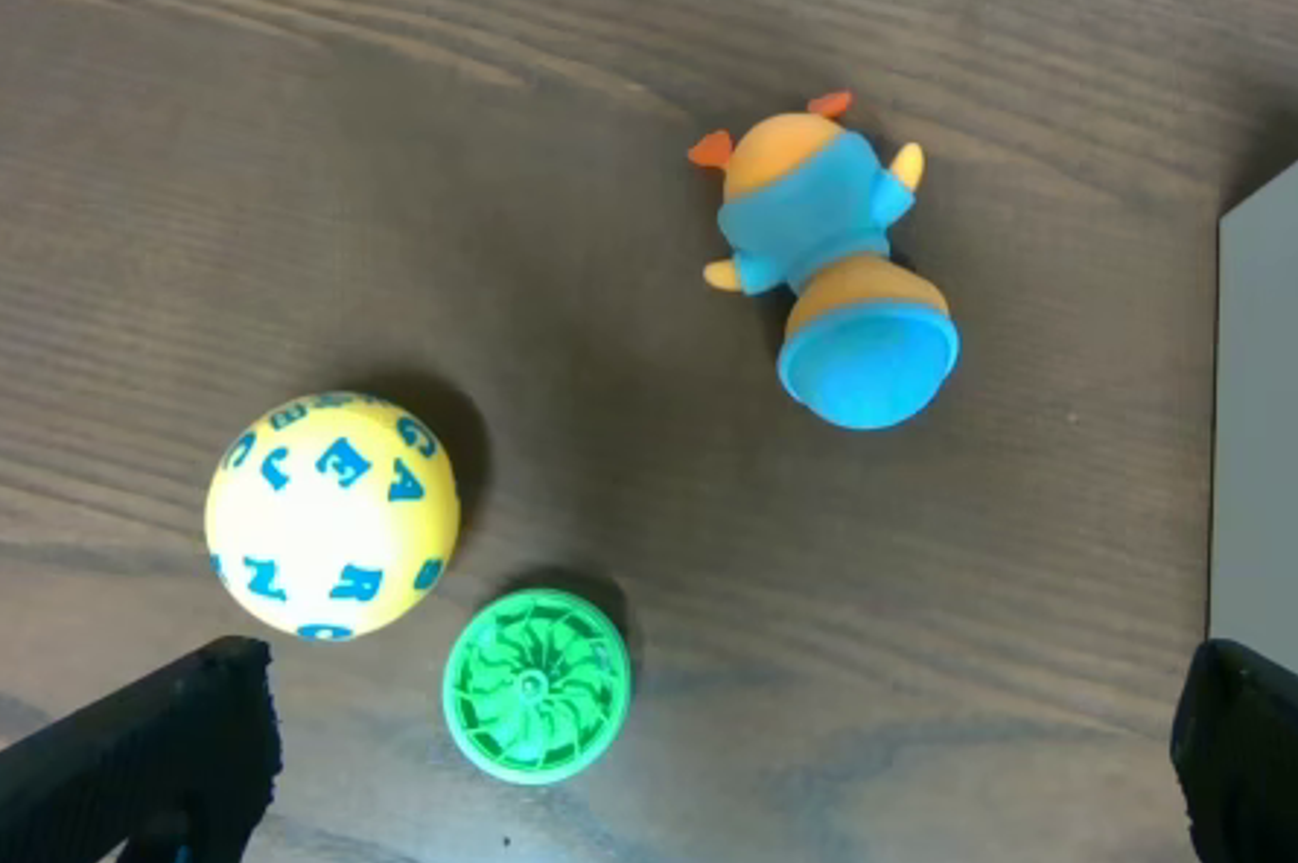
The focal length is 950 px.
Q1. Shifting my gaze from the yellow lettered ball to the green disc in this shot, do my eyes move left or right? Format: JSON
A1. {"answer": "right"}

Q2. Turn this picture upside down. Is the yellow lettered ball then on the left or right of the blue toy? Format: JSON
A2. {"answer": "right"}

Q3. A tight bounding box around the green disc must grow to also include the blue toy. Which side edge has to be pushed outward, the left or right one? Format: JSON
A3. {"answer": "right"}

